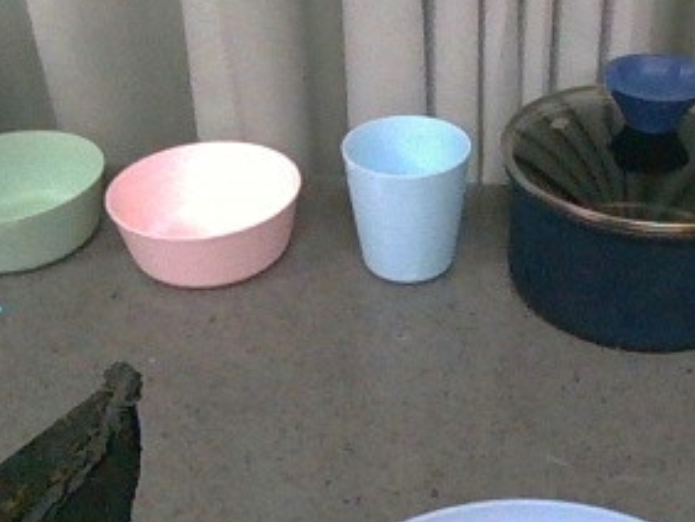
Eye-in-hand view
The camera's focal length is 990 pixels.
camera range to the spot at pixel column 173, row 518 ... 0.457 m
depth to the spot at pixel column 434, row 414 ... 0.502 m
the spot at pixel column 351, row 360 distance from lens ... 0.541 m
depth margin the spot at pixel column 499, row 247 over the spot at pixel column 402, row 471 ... 0.153 m
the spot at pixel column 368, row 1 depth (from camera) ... 0.615 m
